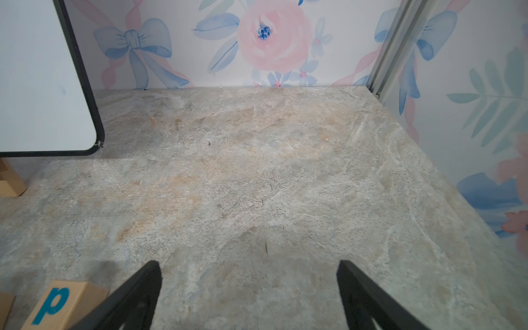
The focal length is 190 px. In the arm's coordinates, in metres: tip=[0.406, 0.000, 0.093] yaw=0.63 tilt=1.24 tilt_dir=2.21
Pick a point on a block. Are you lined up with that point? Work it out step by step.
Block: at (70, 299)
Where the gripper would land if lowered vertically: (253, 304)
Offset right in the image: about -0.130 m
Offset up in the image: about -0.005 m, ignoring height (the point only appears above the landing spot because of the viewpoint)
Image right, in the arm's axes = (cos(yaw), sin(yaw)) = (cos(0.63), sin(0.63)) = (0.808, 0.589)
Image up, in the arm's axes = (-sin(yaw), cos(yaw)) = (-0.589, 0.808)
Move = offset right * image right + offset up * image up = -0.130 * (0.808, 0.589) + (-0.005) * (-0.589, 0.808) = (-0.102, -0.081) m
New position = tip + move = (0.406, 0.000) + (-0.102, -0.081) = (0.304, -0.081) m
Distance to move = sqrt((-0.102)^2 + (-0.081)^2) = 0.130 m
Lined up (within 0.02 m)? 0.130 >= 0.02, so no
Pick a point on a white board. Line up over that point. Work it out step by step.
White board: at (50, 121)
Where the gripper would land if lowered vertically: (253, 304)
Offset right in the image: about -0.197 m
Offset up in the image: about 0.119 m
Image right, in the arm's axes = (cos(yaw), sin(yaw)) = (cos(0.63), sin(0.63)) = (0.808, 0.589)
Image up, in the arm's axes = (-sin(yaw), cos(yaw)) = (-0.589, 0.808)
Move = offset right * image right + offset up * image up = -0.197 * (0.808, 0.589) + 0.119 * (-0.589, 0.808) = (-0.229, -0.020) m
New position = tip + move = (0.406, 0.000) + (-0.229, -0.020) = (0.177, -0.020) m
Distance to move = sqrt((-0.229)^2 + (-0.020)^2) = 0.230 m
Lined up already (within 0.02 m)? 0.230 >= 0.02, so no
